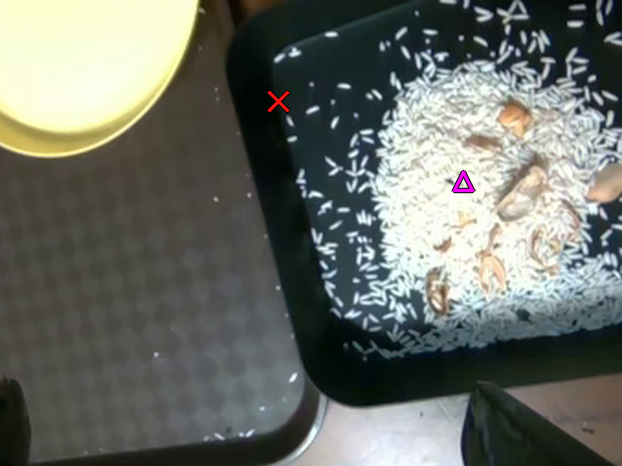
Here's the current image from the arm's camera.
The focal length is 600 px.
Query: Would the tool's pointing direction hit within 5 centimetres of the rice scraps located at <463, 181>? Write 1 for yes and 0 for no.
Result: 0
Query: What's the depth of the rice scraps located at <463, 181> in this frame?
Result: 27.7 centimetres
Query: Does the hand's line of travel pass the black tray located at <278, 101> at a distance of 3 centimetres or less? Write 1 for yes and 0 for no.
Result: 1
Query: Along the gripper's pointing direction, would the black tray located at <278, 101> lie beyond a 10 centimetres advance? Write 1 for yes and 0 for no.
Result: 1
